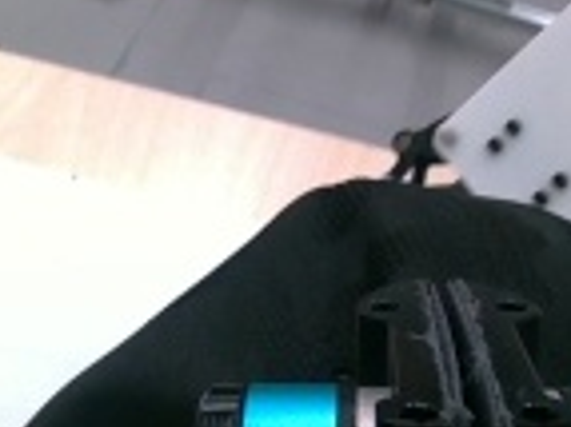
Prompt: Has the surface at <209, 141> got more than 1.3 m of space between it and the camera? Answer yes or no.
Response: no

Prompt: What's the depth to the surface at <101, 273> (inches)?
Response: roughly 18.7 in

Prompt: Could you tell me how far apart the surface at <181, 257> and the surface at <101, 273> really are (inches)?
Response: roughly 1.8 in

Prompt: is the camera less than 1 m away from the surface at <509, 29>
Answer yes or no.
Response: no

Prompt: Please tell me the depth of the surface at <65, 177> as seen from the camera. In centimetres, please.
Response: roughly 52.1 cm

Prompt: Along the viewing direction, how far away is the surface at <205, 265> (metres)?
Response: roughly 0.491 m

